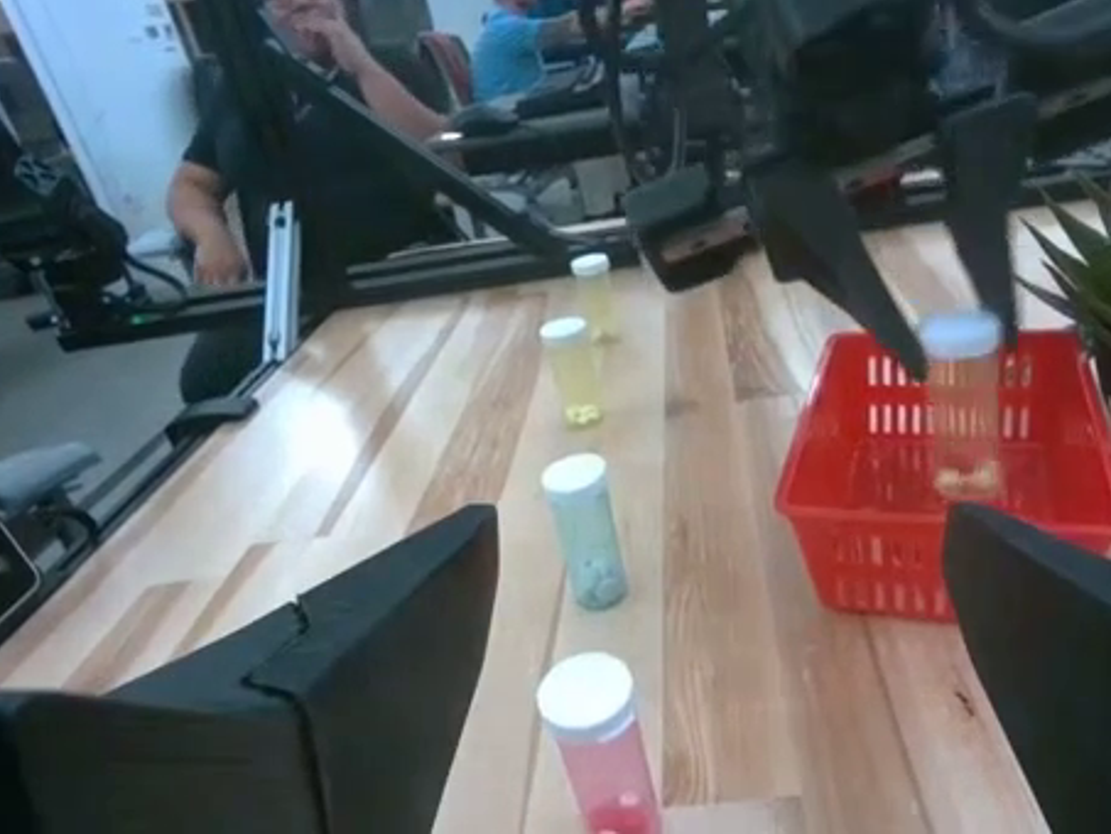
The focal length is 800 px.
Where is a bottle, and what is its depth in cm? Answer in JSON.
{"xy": [967, 405], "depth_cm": 25.1}
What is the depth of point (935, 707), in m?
0.26
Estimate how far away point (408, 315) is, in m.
0.73
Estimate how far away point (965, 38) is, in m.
0.26
